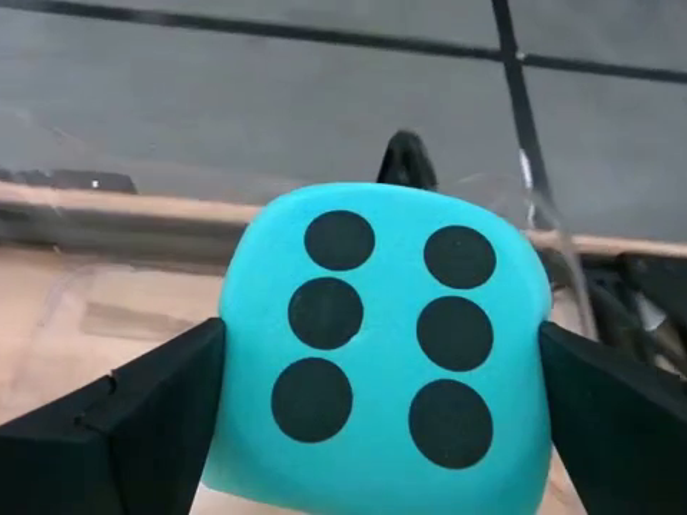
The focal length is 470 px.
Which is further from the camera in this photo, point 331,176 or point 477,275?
point 331,176

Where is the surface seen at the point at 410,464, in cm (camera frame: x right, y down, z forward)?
(1.3, 4.0, 9.1)

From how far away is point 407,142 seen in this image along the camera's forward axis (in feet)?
0.949

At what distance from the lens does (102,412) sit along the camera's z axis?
6.3 centimetres

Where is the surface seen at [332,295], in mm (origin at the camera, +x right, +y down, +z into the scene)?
(-2, 8, 102)

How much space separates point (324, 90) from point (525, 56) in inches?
33.56

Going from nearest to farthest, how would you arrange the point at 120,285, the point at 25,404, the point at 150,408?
the point at 150,408 → the point at 25,404 → the point at 120,285

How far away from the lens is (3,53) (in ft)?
4.937

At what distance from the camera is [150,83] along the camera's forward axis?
1.515 m

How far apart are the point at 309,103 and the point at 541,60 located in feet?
3.192

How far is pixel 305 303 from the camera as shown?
0.101 m

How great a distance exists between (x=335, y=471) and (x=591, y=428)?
0.048m

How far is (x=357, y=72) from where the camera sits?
165.8 centimetres

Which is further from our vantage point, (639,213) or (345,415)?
(639,213)

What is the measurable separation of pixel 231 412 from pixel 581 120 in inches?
74.19

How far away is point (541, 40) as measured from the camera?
1.903 m

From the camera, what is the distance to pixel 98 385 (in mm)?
71

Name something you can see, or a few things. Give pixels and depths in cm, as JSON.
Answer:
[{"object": "turquoise die", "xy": [379, 359], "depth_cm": 9.7}]
